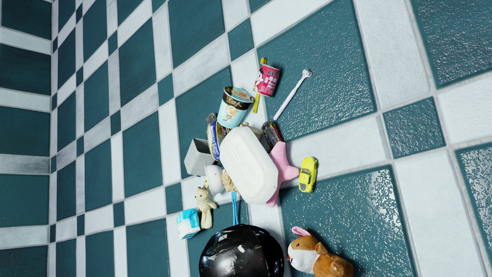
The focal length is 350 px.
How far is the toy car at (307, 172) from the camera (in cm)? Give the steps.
Edge pixels: (310, 156), (305, 192)
Actual size across the line of sight ≈ 10.5 cm
Size in the image = √((310 - 305)² + (192 - 156)²) = 36 px
Depth = focal length × actual size / size in the image = 350 × 10.5 / 36 = 102.1 cm
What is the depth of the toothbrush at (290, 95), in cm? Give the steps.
Edge pixels: (310, 70), (272, 118)
Actual size across the line of sight ≈ 18.9 cm
Size in the image = √((310 - 272)² + (118 - 70)²) = 61 px
Depth = focal length × actual size / size in the image = 350 × 18.9 / 61 = 108.4 cm
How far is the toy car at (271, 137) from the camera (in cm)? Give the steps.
Edge pixels: (264, 122), (275, 144)
Actual size across the line of sight ≈ 7.8 cm
Size in the image = √((275 - 264)² + (144 - 122)²) = 25 px
Depth = focal length × actual size / size in the image = 350 × 7.8 / 25 = 109.2 cm
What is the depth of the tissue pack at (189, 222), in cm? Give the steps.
Edge pixels: (185, 209), (190, 238)
Actual size across the line of sight ≈ 10.9 cm
Size in the image = √((190 - 185)² + (238 - 209)²) = 29 px
Depth = focal length × actual size / size in the image = 350 × 10.9 / 29 = 131.6 cm
